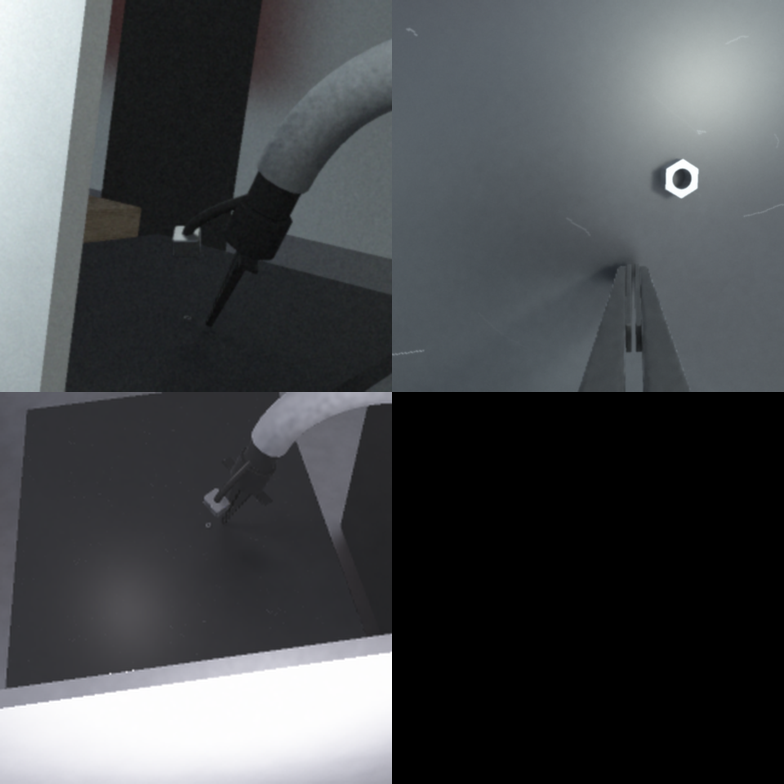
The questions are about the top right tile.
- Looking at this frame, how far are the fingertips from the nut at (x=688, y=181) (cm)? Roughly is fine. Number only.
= 3
